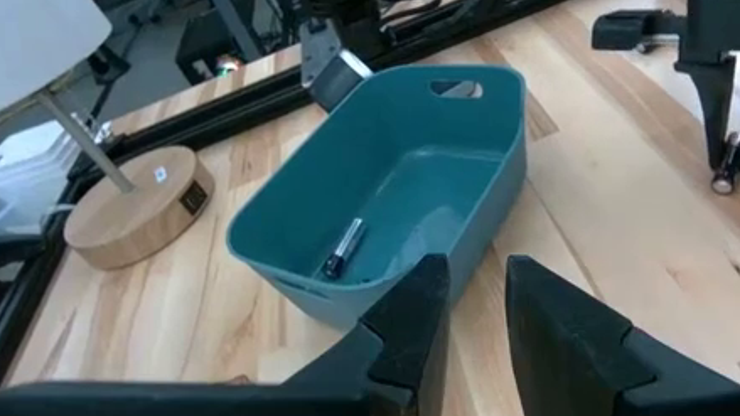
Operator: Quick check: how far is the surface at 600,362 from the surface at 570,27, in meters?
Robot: 0.537
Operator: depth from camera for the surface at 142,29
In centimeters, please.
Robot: 446.2
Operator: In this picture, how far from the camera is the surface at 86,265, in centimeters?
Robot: 54.9
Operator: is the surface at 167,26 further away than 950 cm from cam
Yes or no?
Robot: No
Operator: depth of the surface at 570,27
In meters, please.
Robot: 0.526
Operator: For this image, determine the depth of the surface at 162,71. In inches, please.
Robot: 139.2
